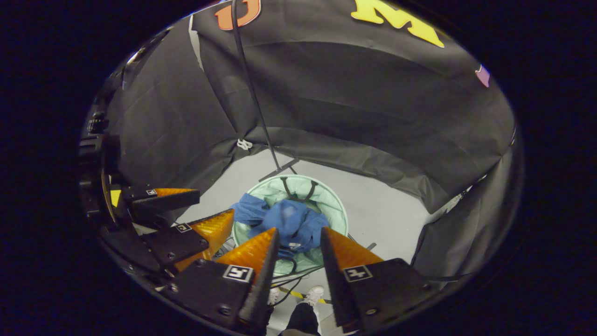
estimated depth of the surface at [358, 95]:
49.5 cm
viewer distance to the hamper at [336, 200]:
49.4 cm
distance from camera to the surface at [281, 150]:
113.9 cm
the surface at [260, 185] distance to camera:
51.1 cm
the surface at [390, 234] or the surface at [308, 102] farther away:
the surface at [390, 234]
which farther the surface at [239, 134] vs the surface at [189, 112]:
the surface at [239, 134]
